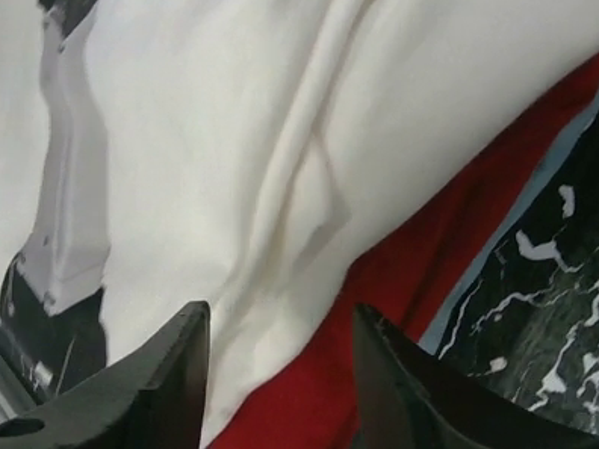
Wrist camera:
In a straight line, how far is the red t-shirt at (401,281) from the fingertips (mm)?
40 mm in a straight line.
